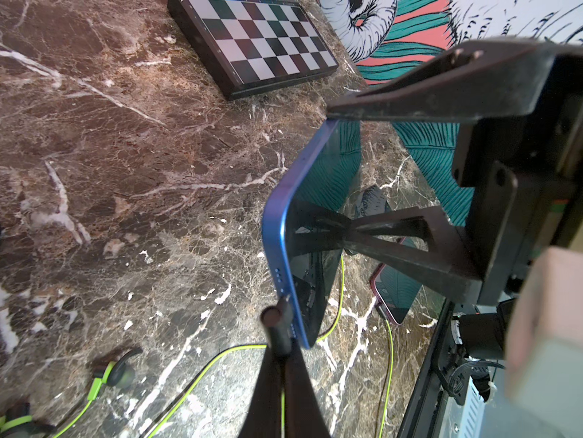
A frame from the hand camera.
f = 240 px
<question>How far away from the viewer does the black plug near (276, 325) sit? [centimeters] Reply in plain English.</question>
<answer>The distance between the lens and the black plug near (276, 325) is 7.3 centimeters.</answer>
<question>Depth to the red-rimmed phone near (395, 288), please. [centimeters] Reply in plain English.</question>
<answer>The estimated depth of the red-rimmed phone near (395, 288) from the camera is 38.3 centimeters.</answer>
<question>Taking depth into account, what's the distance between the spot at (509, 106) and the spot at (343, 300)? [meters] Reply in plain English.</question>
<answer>distance from the spot at (509, 106) to the spot at (343, 300) is roughly 0.273 meters</answer>
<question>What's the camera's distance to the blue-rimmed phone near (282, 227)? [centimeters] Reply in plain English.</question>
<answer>From the viewpoint of this photo, the blue-rimmed phone near (282, 227) is 7.1 centimeters away.</answer>
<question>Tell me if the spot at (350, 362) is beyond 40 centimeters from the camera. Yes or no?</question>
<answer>No</answer>
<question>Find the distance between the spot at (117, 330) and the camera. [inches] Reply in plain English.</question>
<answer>Relative to the camera, the spot at (117, 330) sits at a depth of 7.2 inches.</answer>
